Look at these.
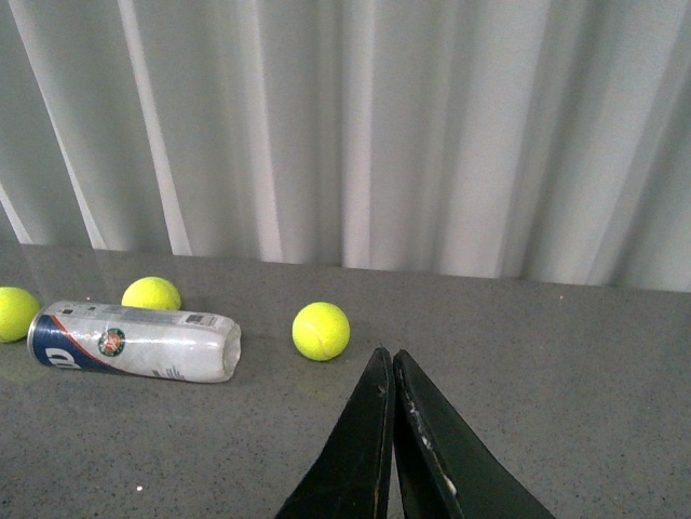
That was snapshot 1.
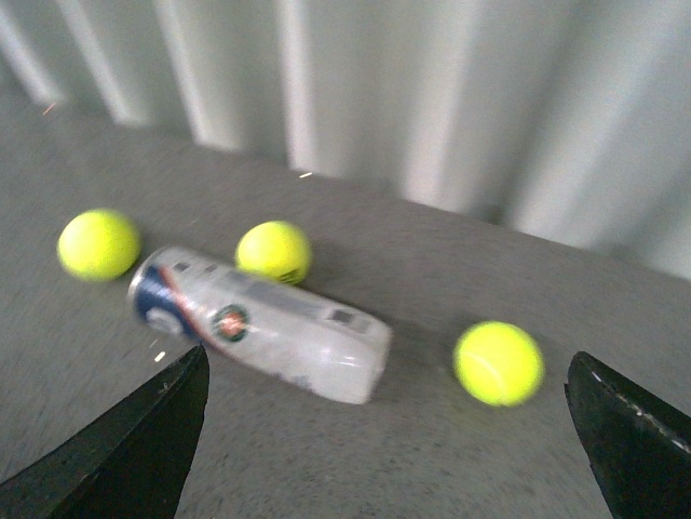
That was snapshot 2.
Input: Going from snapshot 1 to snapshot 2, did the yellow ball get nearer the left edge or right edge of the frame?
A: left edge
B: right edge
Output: B
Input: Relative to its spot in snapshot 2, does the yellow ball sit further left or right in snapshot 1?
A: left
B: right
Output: A
